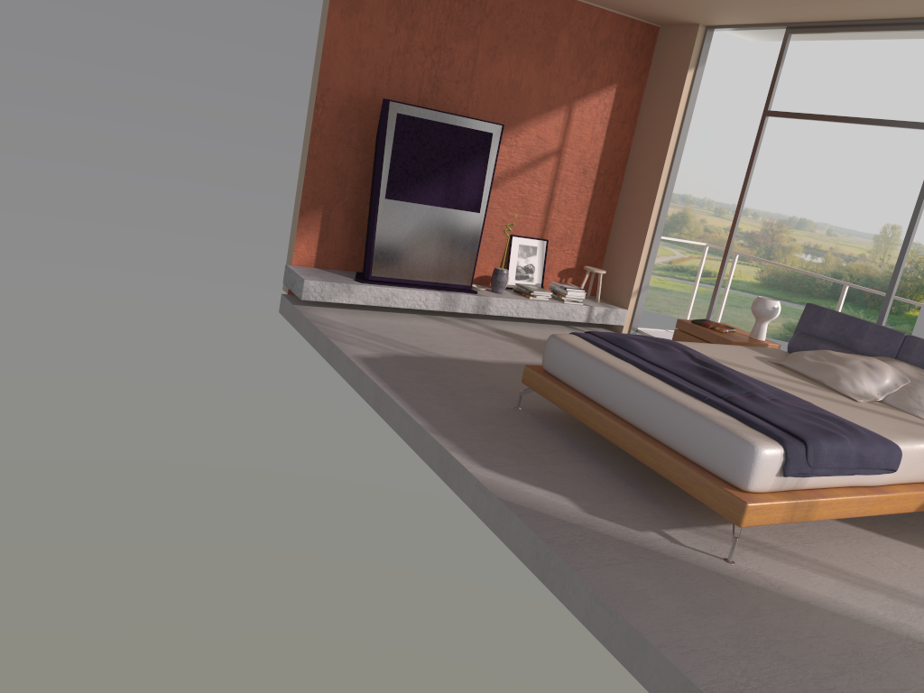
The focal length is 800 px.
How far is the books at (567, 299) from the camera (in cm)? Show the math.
Edge pixels: (551, 296), (583, 302)
Actual size ≈ 33.7 cm
Apparent size = √((583 − 551)² + (302 − 296)²) = 33 px
Distance from the camera = focal length × actual size ÷ apparent size = 800 × 33.7 ÷ 33 = 817.0 cm
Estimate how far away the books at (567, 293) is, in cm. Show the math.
Edge pixels: (549, 288), (585, 295)
Actual size ≈ 37.9 cm
Apparent size = √((585 − 549)² + (295 − 288)²) = 37 px
Distance from the camera = focal length × actual size ÷ apparent size = 800 × 37.9 ÷ 37 = 819.5 cm
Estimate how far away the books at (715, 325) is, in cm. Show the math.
Edge pixels: (691, 319), (735, 331)
Actual size ≈ 38.1 cm
Apparent size = √((735 − 691)² + (331 − 319)²) = 46 px
Distance from the camera = focal length × actual size ÷ apparent size = 800 × 38.1 ÷ 46 = 662.6 cm
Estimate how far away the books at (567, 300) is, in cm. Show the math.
Edge pixels: (551, 297), (583, 302)
Actual size ≈ 33.6 cm
Apparent size = √((583 − 551)² + (302 − 297)²) = 32 px
Distance from the camera = focal length × actual size ÷ apparent size = 800 × 33.6 ÷ 32 = 840.0 cm
